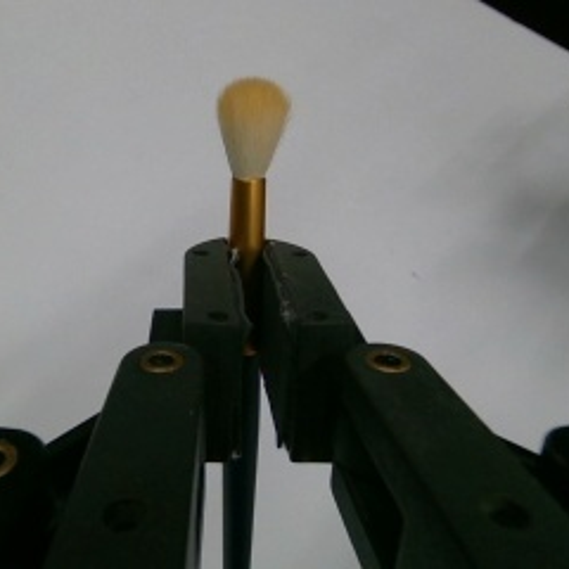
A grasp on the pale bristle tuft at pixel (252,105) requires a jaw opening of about 10 mm.
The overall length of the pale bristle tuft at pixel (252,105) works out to 16 mm.
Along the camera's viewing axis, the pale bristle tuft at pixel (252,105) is 82 mm out.
